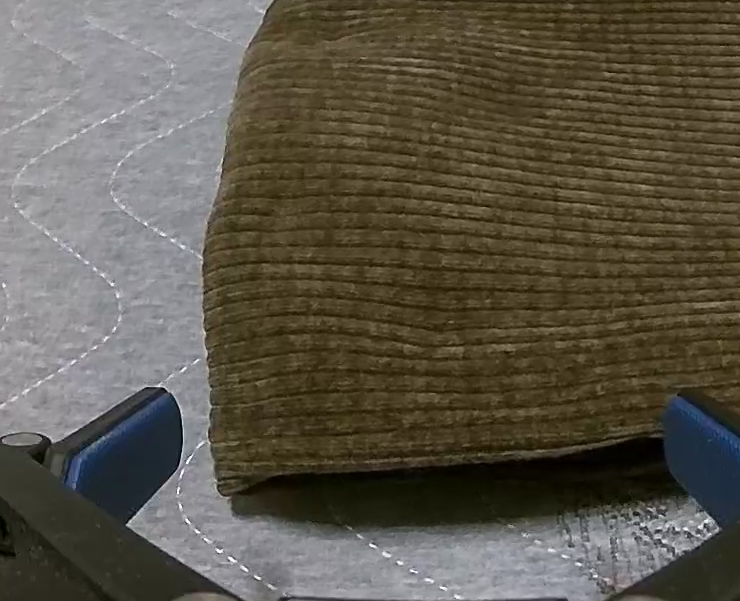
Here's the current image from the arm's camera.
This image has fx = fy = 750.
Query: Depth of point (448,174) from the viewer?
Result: 247 mm
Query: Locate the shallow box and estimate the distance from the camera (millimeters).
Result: no shallow box in view
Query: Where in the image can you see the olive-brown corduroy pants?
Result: (577,188)
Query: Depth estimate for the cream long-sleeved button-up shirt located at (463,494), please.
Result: not in frame
